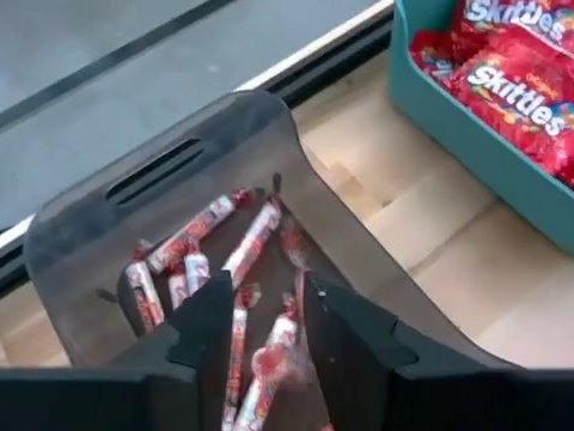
Estimate the distance between the fingertips and the teal plastic bin located at (567, 219). Measure in cm. Just the number. Answer: 18.5
How far does the TCP still need to travel forward to reach the level of the candy located at (168, 253)? Measure in cm. Just the number. Answer: 11.1
Where does the candy located at (168, 253) sit, left or right, with respect to the gripper? Answer: left
